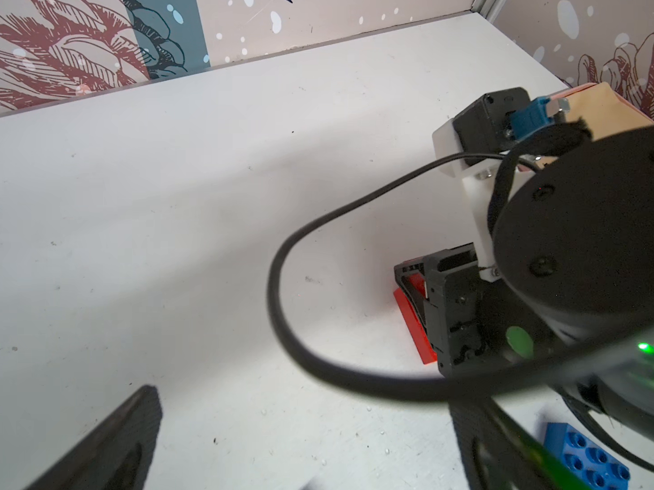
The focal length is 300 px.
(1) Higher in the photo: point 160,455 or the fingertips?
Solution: The fingertips
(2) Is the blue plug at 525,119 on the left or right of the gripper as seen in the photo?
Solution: Right
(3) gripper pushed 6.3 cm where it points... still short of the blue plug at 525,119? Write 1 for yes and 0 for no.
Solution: 1
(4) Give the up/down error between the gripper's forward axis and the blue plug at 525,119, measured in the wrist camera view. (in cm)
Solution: 6.4 cm up
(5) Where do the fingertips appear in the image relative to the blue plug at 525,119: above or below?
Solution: Below
